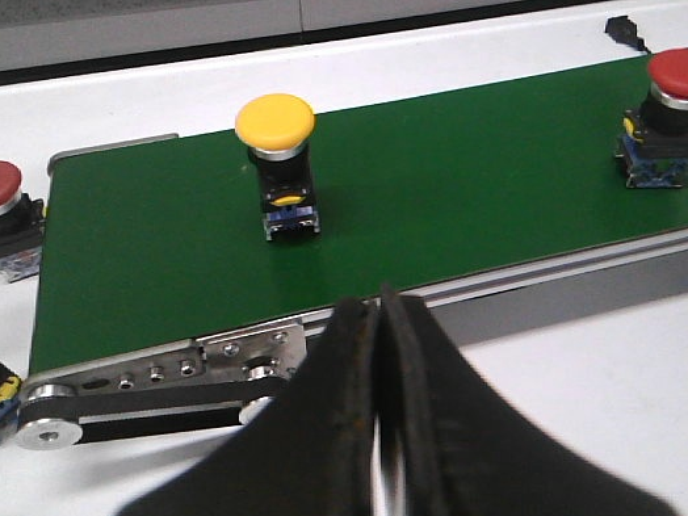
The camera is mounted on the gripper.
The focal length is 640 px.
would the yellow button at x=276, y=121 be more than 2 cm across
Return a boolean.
true
